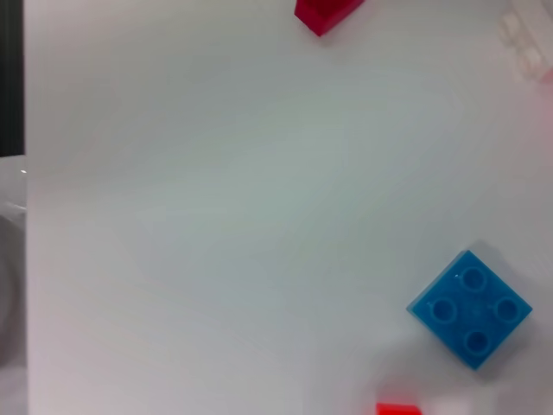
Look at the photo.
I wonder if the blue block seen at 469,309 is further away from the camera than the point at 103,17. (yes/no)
no
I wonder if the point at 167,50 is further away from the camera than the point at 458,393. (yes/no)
yes
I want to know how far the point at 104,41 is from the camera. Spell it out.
two hundred twenty-five millimetres
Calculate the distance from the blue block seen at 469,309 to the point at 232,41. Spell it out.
one hundred forty-two millimetres
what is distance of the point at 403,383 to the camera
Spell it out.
one hundred ninety-six millimetres
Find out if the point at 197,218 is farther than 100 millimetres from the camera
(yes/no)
yes
